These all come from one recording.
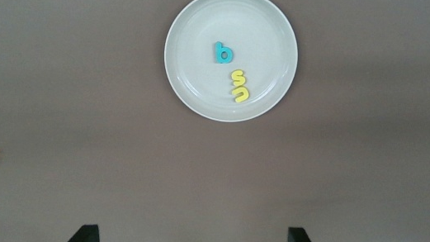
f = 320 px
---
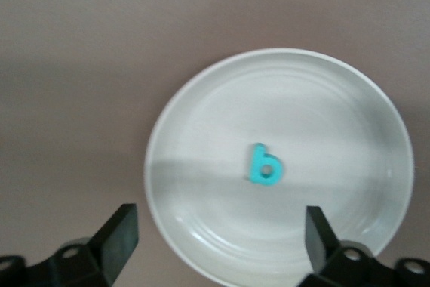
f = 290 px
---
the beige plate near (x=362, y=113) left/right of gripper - right
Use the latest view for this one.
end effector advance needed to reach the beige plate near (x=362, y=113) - 6.0cm
